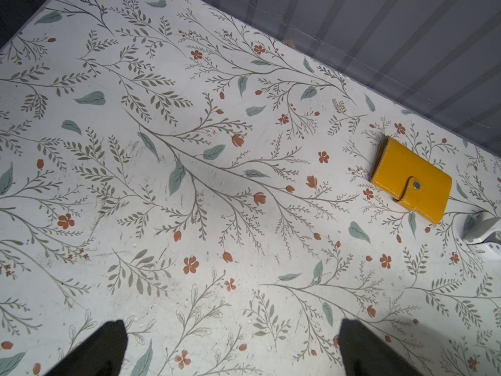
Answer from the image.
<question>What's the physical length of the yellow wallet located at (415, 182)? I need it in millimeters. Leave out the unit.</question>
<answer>106</answer>
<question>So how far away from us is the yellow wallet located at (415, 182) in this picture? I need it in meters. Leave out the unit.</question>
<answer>0.296</answer>
